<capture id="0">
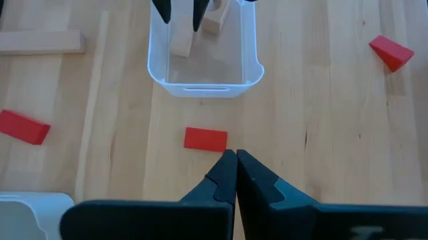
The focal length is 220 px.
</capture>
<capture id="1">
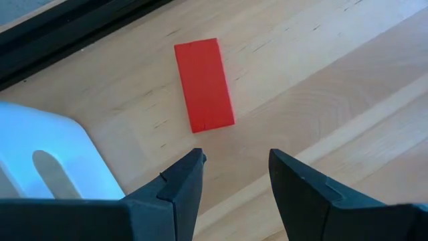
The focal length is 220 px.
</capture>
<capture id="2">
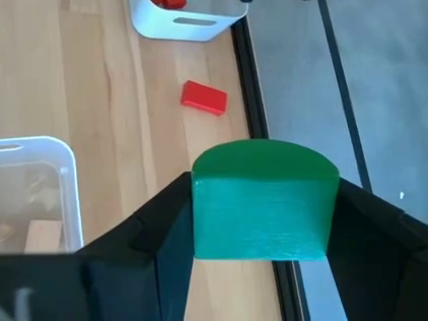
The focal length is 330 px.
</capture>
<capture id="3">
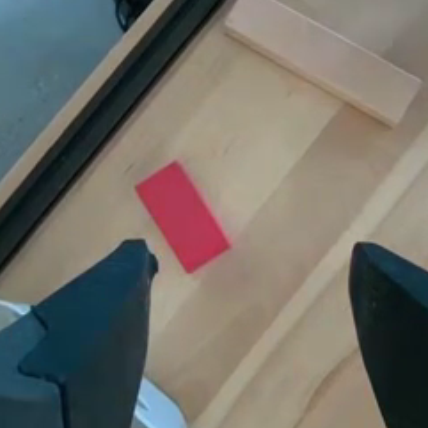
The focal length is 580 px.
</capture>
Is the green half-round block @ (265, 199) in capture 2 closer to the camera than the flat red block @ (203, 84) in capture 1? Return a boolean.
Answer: true
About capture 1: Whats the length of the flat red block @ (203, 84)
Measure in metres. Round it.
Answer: 0.06 metres
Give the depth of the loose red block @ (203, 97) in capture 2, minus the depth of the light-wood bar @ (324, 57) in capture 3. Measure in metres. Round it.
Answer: 0.10 metres
